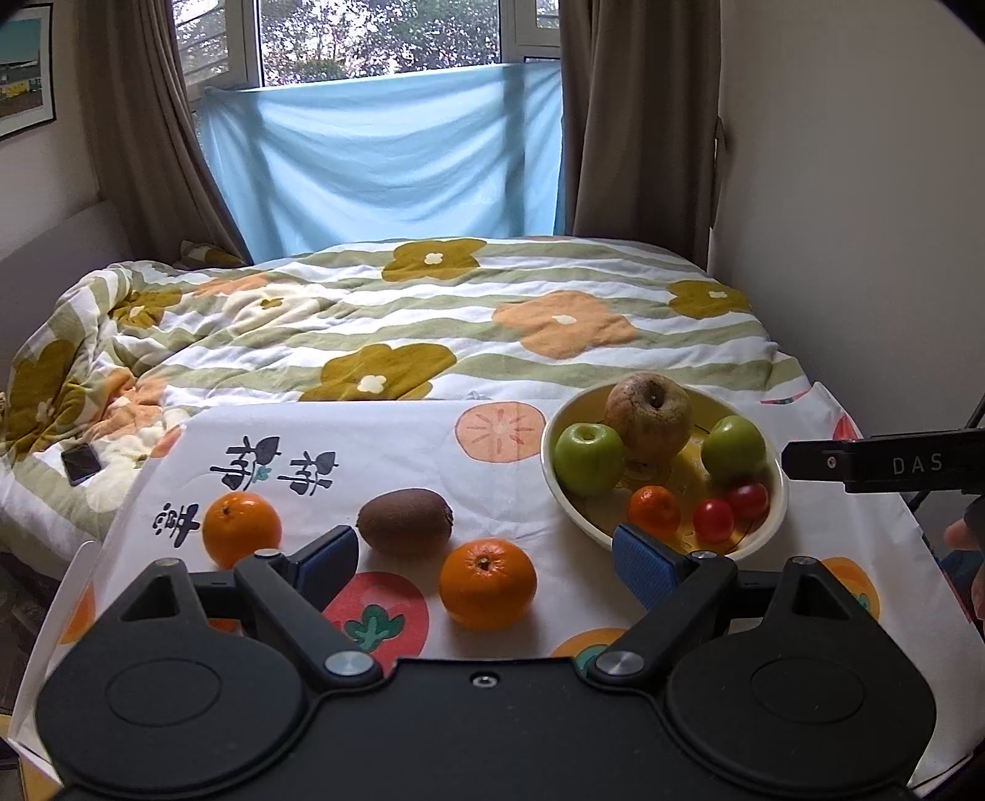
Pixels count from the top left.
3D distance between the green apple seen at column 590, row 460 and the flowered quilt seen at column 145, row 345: 110.4 cm
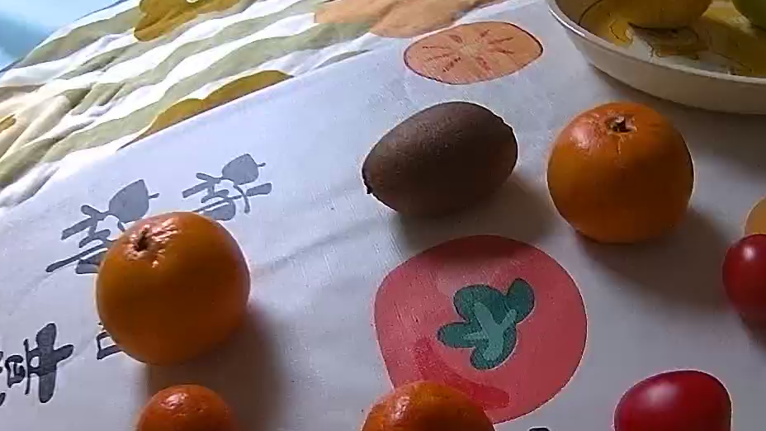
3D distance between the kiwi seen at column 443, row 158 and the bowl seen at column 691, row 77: 12.6 cm
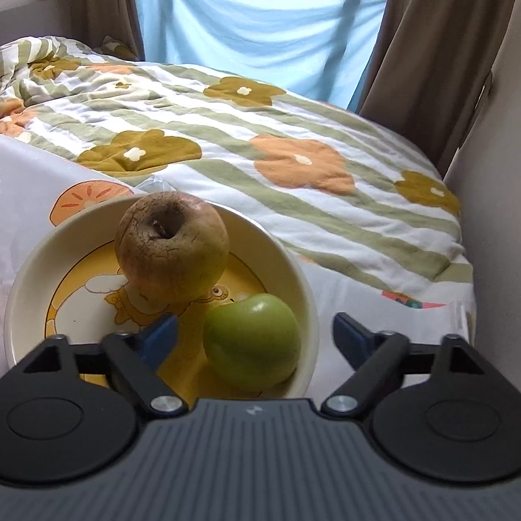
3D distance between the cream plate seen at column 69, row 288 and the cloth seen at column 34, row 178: 17.9 cm
